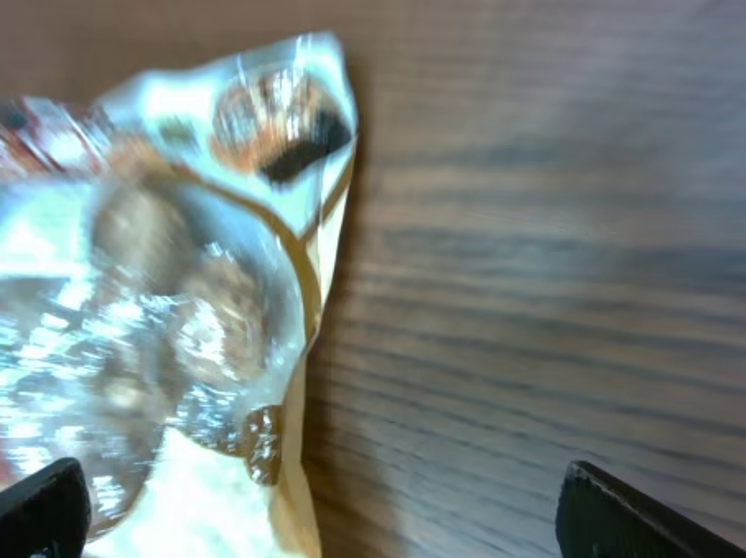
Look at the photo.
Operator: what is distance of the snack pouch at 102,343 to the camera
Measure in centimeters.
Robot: Depth: 16.3 centimetres.
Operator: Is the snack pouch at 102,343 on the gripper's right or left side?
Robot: Left, as far as I can tell.
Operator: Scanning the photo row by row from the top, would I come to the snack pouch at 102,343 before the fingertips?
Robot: Yes.
